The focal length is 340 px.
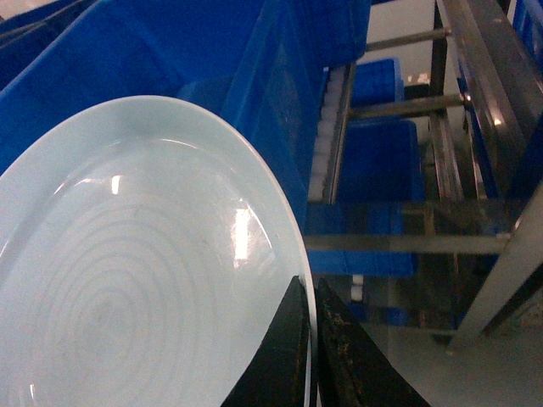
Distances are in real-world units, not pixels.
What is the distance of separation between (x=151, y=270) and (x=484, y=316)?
0.560m

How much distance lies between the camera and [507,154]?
0.343 metres

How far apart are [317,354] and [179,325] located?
0.056 metres

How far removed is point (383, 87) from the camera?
40.91 inches

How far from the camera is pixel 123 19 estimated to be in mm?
538

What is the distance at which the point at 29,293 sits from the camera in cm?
15.0

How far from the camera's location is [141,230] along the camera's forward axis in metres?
0.137

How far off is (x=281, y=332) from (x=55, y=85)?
0.504 metres

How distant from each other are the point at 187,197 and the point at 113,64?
51.4 cm

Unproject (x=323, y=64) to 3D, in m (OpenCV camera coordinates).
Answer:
(0.073, -0.230, 0.532)

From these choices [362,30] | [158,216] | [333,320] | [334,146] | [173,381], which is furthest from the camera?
[362,30]

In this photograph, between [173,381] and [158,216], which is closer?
[173,381]

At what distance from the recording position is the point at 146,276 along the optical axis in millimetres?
130

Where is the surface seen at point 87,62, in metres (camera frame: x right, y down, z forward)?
(-0.275, -0.216, 0.490)

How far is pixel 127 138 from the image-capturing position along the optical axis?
0.148m

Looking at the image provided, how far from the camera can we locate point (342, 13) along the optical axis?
1.643 ft

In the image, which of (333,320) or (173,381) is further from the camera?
(173,381)
